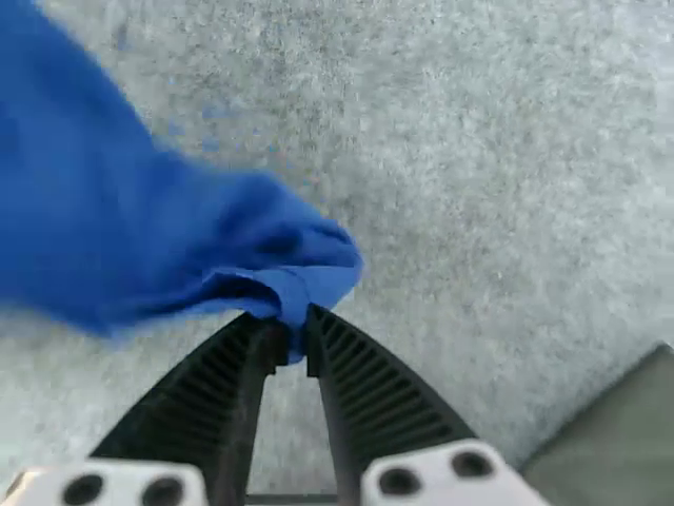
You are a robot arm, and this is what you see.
Checking pixel <320, 186> against pixel <95, 284>, the farther from the camera turns out to be pixel <320, 186>.
Checking pixel <60, 159> against pixel <515, 92>, the farther from the camera turns out to be pixel <515, 92>.
In the real scene, pixel <320, 186> and pixel <142, 313> are separated by 3.5 inches, point to point.
From where the picture was taken, pixel <142, 313> is about 7.0 inches away.
The depth of pixel <57, 425> is 7.9 inches.
Pixel <259, 116> appears at a camera distance of 8.0 inches.
Straight-line distance, pixel <515, 92> to pixel <259, 116>: 4.6 inches.
